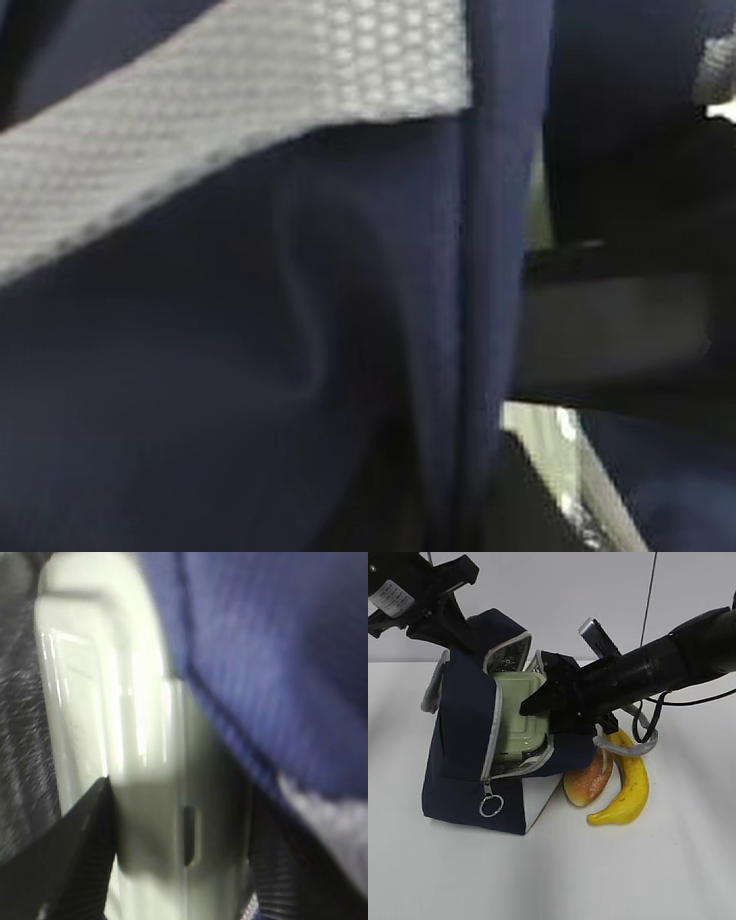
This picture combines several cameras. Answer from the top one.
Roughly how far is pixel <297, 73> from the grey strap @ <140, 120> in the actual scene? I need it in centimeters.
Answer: 1.6 cm
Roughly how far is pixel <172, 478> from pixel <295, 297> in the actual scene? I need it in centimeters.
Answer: 2.6 cm
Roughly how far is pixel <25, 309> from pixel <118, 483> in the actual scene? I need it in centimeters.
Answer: 2.2 cm
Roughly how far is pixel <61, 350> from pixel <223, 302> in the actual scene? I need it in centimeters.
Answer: 2.0 cm
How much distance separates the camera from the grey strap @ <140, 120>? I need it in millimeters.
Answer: 107 mm
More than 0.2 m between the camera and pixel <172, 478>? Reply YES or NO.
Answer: NO
